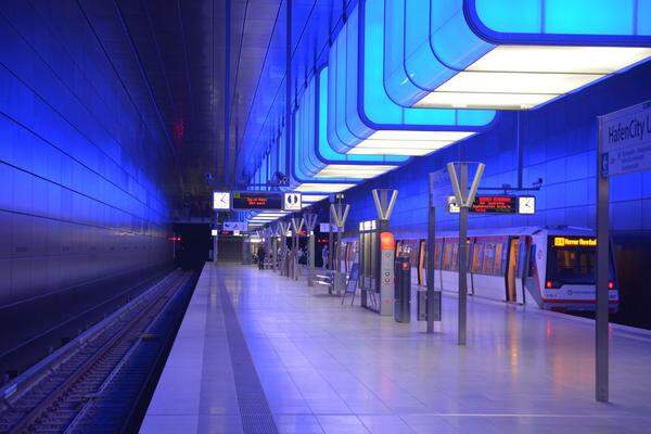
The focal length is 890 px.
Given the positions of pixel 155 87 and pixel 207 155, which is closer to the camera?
pixel 155 87

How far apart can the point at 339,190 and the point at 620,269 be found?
16265 mm

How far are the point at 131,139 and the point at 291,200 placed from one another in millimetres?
6928

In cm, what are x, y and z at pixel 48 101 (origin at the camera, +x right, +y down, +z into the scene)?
(-528, -220, 1688)

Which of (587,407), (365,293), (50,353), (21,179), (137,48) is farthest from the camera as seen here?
(137,48)

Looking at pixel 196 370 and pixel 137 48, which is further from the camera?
pixel 137 48

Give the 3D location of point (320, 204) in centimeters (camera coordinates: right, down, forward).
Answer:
(-40, -102, 7231)

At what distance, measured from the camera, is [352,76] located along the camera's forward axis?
75.3 feet

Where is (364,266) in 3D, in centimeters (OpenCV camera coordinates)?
(98, 125, 2250)

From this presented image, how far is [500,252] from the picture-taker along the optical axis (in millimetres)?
28781

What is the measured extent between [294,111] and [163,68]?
35.0 feet

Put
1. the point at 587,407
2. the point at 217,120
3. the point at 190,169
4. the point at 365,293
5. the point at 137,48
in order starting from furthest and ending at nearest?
the point at 190,169, the point at 217,120, the point at 137,48, the point at 365,293, the point at 587,407

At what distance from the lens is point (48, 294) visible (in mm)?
16953

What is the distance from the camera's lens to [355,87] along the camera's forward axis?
2245 centimetres

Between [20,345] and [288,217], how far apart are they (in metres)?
64.5

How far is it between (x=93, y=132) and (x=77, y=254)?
445cm

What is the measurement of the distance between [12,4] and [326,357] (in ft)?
22.9

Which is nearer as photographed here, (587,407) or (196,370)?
(587,407)

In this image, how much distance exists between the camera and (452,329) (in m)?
16.8

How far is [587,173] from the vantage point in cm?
2762

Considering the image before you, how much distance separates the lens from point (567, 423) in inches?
312

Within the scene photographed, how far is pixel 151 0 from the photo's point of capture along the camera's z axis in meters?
22.4

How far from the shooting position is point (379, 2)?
21.8 meters
